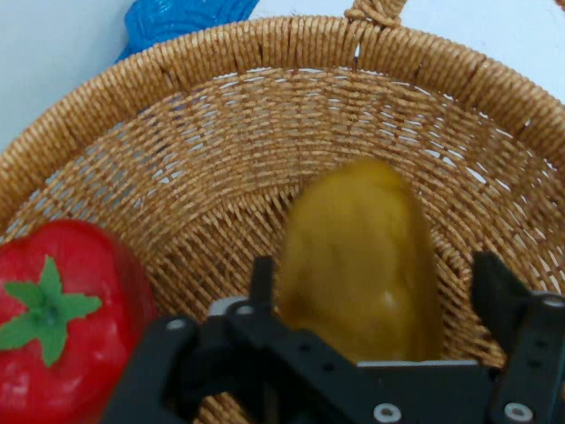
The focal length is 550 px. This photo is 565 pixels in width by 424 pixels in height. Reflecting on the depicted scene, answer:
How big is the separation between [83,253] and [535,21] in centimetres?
27.1

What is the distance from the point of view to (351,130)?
28.7 cm

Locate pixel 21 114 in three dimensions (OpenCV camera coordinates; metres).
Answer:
(-0.154, -0.058, 0.328)

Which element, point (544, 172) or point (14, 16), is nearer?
point (544, 172)

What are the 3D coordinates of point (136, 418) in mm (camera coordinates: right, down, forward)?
(-26, 38, 101)

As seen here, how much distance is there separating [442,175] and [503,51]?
0.092 meters

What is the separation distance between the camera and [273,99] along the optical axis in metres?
0.293

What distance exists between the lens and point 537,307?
13.4 cm

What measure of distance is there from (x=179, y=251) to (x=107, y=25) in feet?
0.527

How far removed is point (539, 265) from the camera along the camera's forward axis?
0.809 feet

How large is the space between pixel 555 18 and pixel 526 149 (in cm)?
11.1

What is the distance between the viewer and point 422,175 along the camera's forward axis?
0.276 metres

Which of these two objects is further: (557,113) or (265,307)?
(557,113)

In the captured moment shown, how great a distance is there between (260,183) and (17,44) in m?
0.186

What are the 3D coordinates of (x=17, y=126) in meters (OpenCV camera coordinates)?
(-0.155, -0.050, 0.325)

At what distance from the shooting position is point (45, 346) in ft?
0.691

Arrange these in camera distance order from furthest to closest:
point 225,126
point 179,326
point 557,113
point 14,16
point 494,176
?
point 14,16
point 225,126
point 494,176
point 557,113
point 179,326

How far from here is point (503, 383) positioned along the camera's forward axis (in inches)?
4.03

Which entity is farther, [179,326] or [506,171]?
[506,171]

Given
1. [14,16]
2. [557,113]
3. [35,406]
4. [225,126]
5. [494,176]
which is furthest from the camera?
[14,16]

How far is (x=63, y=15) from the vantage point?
352mm

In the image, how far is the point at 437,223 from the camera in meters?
0.274

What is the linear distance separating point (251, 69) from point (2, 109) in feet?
0.518
